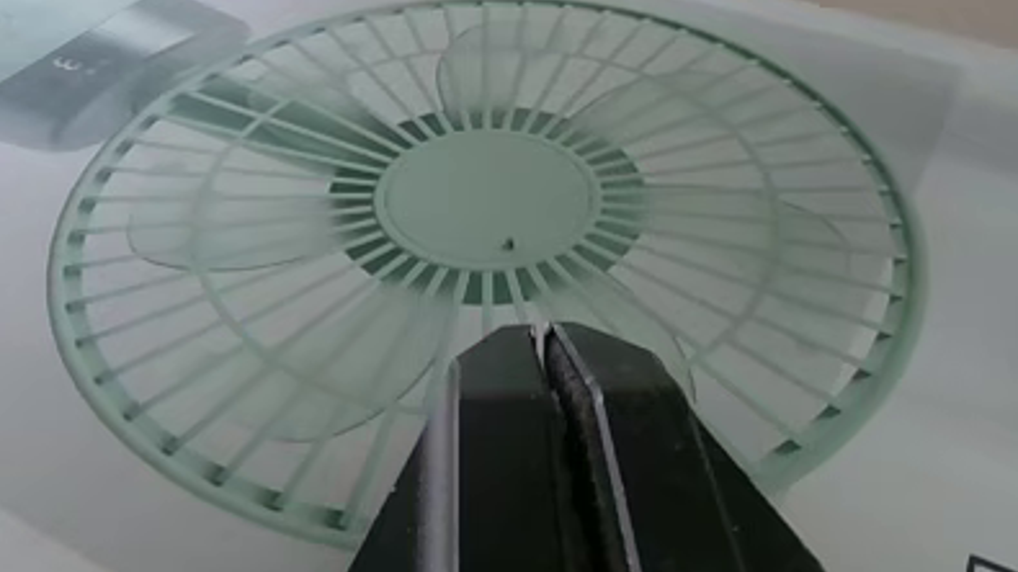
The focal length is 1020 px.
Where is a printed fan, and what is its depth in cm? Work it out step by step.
Pixel: (493, 207)
Opposite edges: (52, 316), (903, 207)
Apparent span = sqrt((903 - 52)^2 + (316 - 207)^2) = 858 px
Actual span ≈ 10.6 cm
Depth = focal length * actual span / apparent span = 1020 * 10.6 / 858 = 12.6 cm
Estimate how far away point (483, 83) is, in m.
0.15
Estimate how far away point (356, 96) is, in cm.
15.2
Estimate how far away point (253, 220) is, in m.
0.13
